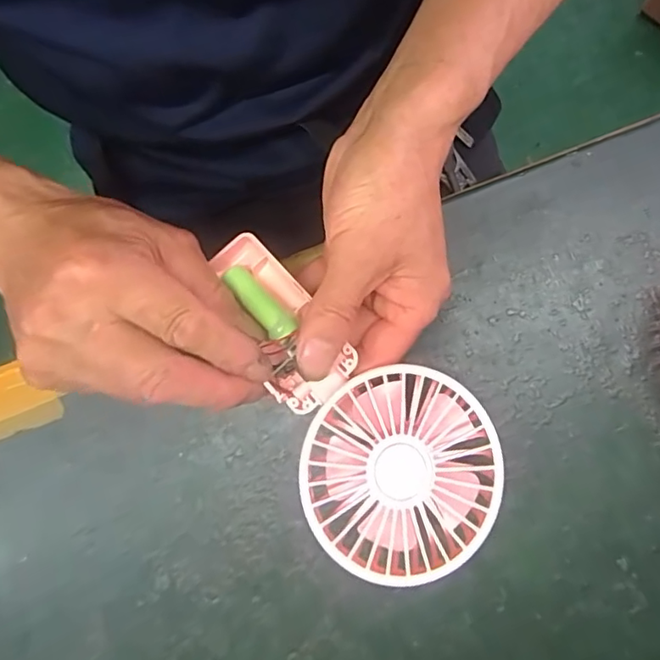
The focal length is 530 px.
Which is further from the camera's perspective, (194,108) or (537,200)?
(194,108)

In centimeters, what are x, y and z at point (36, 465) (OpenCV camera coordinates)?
(-16.0, 7.0, 35.3)

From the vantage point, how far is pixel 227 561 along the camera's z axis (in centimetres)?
33.2

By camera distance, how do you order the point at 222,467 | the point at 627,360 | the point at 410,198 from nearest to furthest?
the point at 410,198, the point at 627,360, the point at 222,467

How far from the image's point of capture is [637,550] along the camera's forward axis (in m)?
0.290

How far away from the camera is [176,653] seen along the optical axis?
0.336 metres

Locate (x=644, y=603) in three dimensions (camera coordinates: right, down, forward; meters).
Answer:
(0.168, 0.142, 0.290)

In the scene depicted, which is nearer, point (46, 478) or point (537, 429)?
point (537, 429)

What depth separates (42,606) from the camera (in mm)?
347

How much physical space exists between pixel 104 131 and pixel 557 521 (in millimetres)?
403

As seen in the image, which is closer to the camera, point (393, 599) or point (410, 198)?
point (410, 198)

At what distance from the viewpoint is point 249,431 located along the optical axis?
329 millimetres

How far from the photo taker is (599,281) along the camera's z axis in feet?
0.951

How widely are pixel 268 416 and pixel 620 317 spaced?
0.688 feet

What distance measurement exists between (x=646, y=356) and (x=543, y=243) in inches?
3.41

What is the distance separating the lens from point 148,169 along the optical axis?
0.425 metres

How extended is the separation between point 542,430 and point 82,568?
0.858 feet

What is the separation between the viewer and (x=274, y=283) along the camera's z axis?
29.5 centimetres

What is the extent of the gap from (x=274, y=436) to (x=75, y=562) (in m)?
0.123

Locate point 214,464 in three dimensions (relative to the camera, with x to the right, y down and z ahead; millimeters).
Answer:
(-61, 70, 334)

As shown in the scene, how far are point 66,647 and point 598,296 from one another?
1.130 ft

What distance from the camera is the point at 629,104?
1.039 metres

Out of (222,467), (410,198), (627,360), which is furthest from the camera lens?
(222,467)
